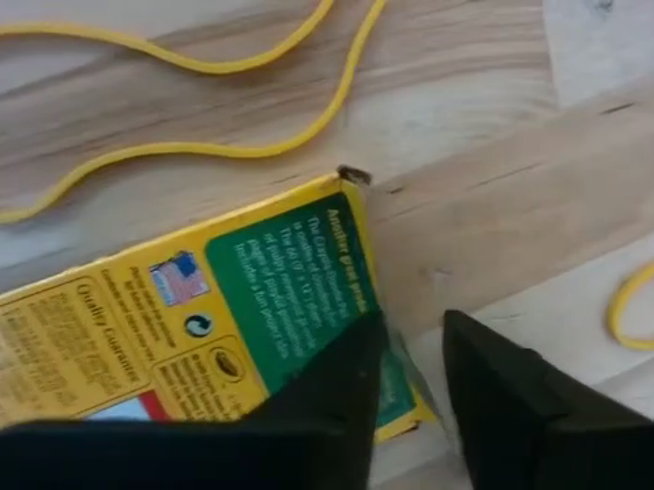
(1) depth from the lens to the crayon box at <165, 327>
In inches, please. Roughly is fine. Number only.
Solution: 4
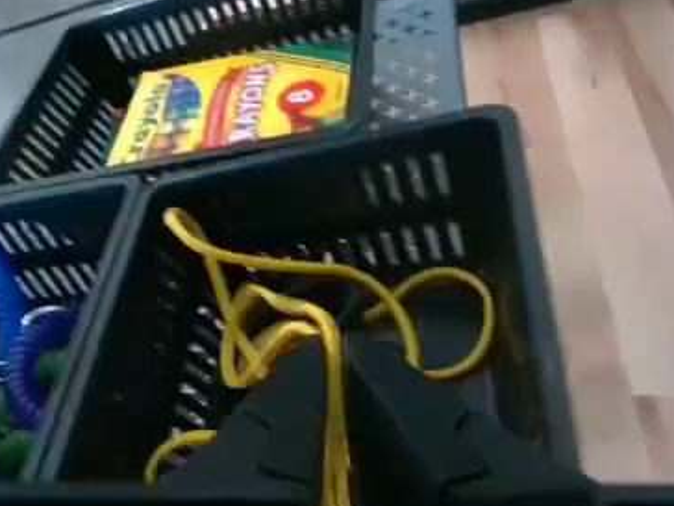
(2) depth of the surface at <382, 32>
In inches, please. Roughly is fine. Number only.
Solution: 11
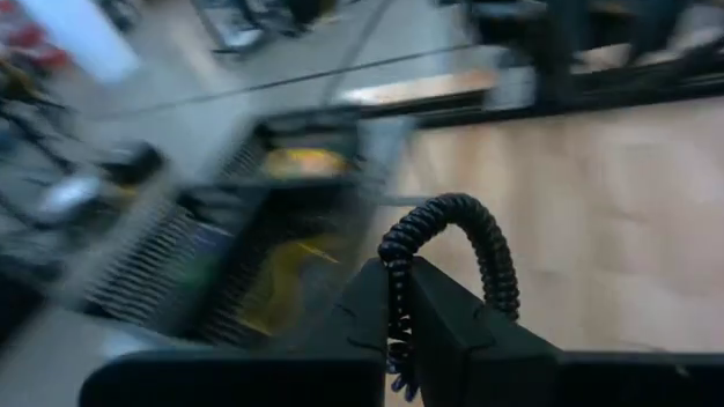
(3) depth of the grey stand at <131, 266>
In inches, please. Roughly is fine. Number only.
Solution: 13
